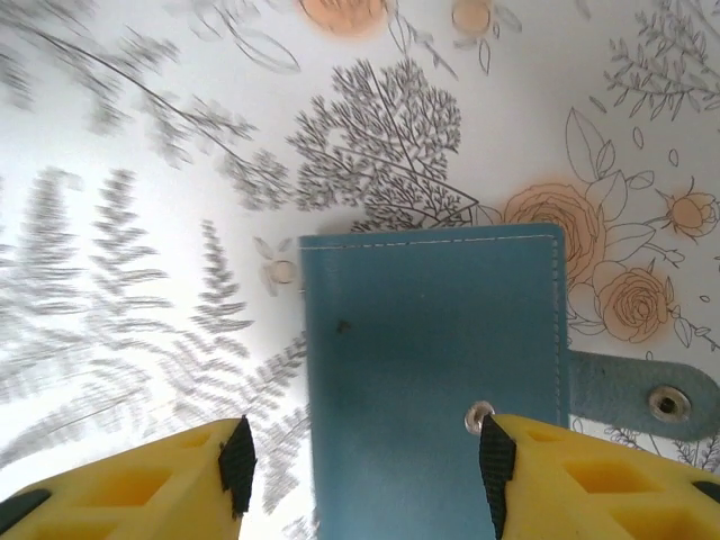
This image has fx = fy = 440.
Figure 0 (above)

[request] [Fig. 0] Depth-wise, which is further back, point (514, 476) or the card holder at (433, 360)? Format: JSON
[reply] {"answer": "card holder at (433, 360)"}
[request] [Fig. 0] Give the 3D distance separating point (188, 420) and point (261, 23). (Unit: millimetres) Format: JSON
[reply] {"answer_mm": 127}
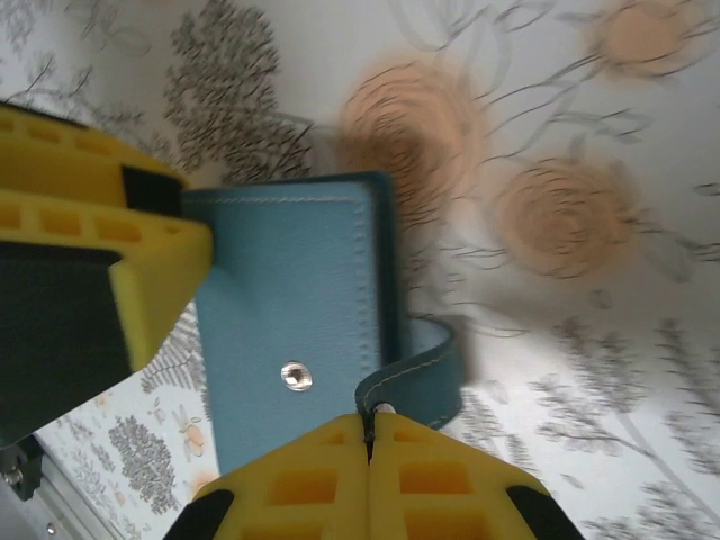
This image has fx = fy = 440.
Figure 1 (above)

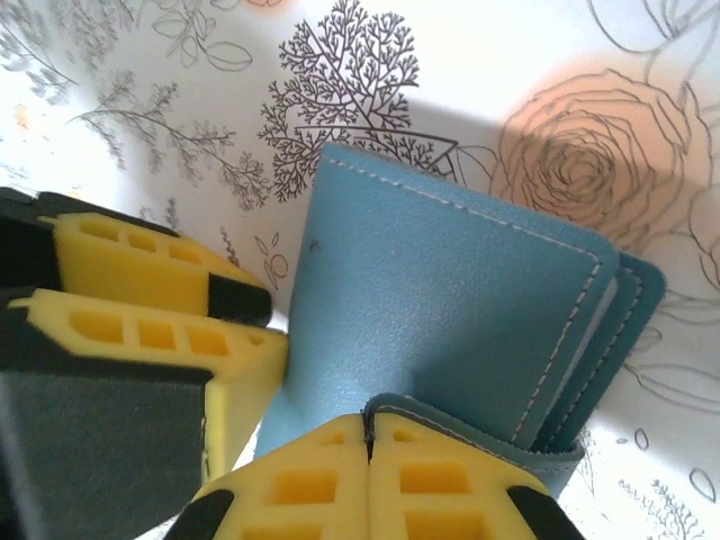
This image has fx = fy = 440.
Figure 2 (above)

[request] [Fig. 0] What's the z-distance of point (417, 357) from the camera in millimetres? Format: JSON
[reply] {"answer_mm": 122}
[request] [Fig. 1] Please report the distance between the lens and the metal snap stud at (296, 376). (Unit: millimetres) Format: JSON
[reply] {"answer_mm": 125}
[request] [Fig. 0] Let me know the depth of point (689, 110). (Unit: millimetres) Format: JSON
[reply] {"answer_mm": 153}
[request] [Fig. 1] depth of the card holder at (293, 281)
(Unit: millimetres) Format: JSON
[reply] {"answer_mm": 116}
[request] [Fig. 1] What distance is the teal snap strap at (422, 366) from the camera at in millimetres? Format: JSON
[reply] {"answer_mm": 106}
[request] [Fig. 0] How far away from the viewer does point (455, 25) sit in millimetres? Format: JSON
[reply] {"answer_mm": 141}
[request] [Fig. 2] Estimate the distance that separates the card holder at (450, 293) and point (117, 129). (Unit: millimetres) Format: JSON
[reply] {"answer_mm": 158}
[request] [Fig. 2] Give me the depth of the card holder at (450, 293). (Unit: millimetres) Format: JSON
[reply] {"answer_mm": 88}
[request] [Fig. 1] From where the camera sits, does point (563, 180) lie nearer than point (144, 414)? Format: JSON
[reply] {"answer": true}
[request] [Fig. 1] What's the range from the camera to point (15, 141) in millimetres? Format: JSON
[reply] {"answer_mm": 112}
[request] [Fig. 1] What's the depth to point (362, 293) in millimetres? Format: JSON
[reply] {"answer_mm": 105}
